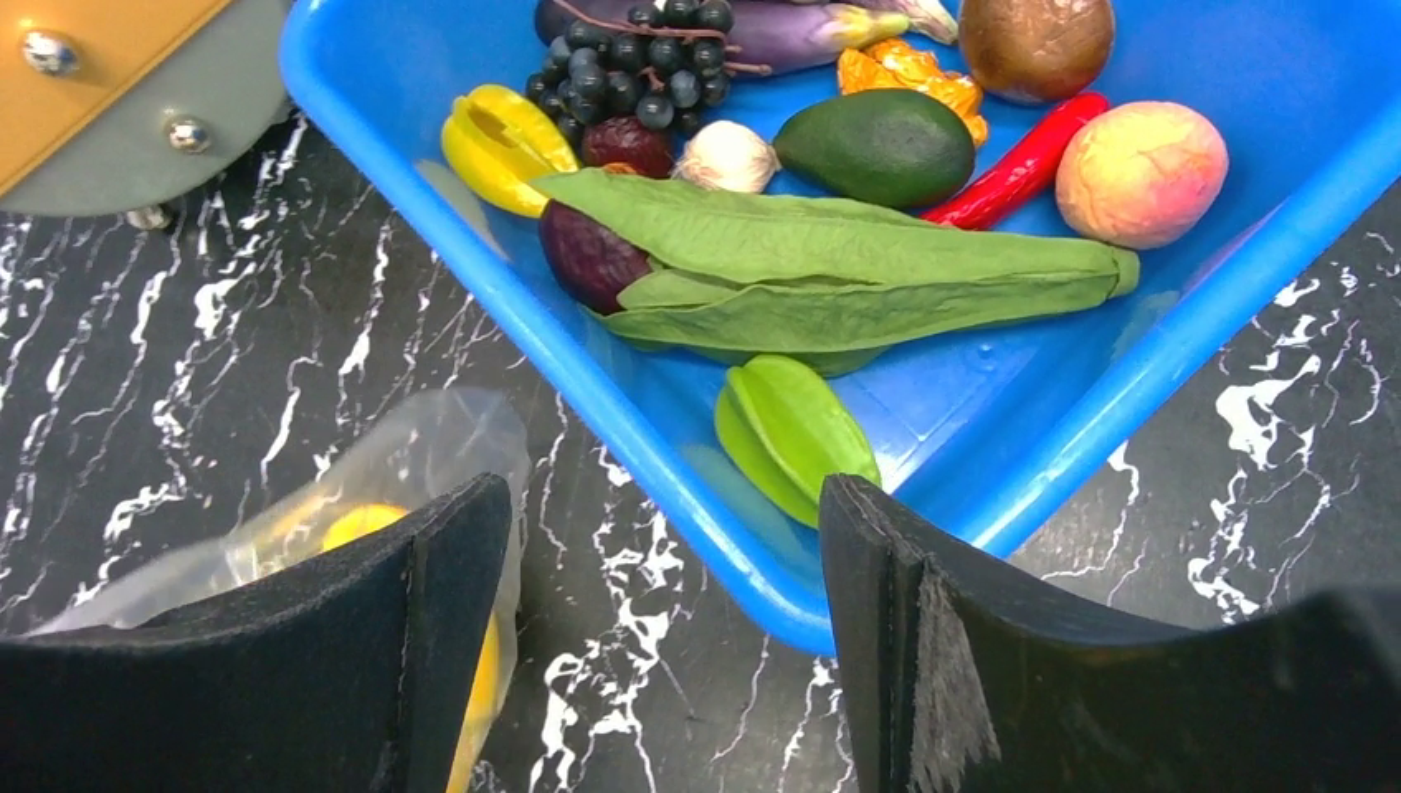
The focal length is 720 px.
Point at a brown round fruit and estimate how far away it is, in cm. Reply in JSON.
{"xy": [1033, 42], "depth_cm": 32.2}
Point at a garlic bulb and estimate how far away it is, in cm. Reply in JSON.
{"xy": [727, 161], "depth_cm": 36.5}
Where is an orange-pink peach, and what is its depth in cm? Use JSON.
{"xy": [1145, 161], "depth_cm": 29.6}
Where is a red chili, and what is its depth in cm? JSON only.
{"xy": [1018, 177], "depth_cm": 34.4}
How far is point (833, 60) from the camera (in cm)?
38.7
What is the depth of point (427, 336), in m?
0.433
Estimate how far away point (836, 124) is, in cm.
34.6
